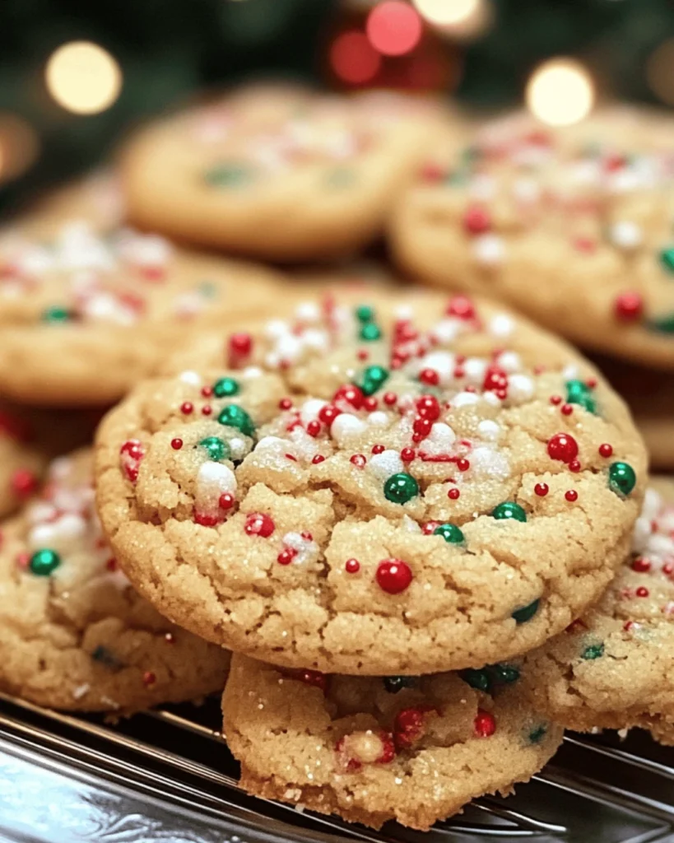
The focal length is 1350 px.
[request] What is the depth value of the cookie with sprinkles near [375, 486]? Answer in cm.
[reply] 18.3
[request] How far does the cookie with sprinkles near [375, 486] extend at its longest? Answer in cm.
[reply] 7.4
